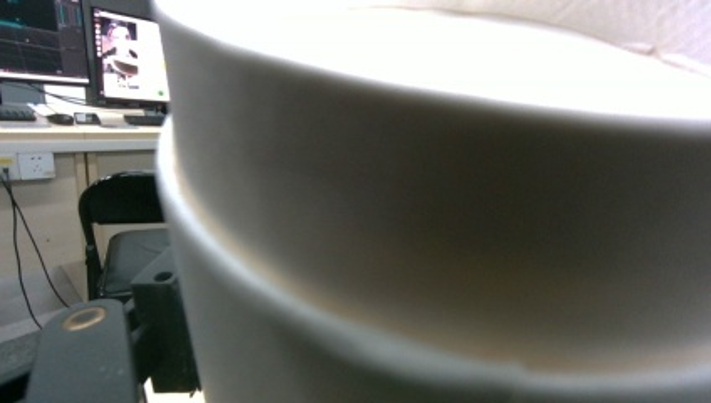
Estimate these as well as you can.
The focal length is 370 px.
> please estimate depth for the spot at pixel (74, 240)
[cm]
132.5 cm
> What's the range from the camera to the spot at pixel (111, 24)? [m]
1.387 m
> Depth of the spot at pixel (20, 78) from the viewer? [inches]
52.2 in
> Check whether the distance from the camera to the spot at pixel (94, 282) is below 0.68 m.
No
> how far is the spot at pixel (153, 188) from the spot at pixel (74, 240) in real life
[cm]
69.3 cm
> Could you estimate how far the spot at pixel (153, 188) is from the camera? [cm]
90.7 cm
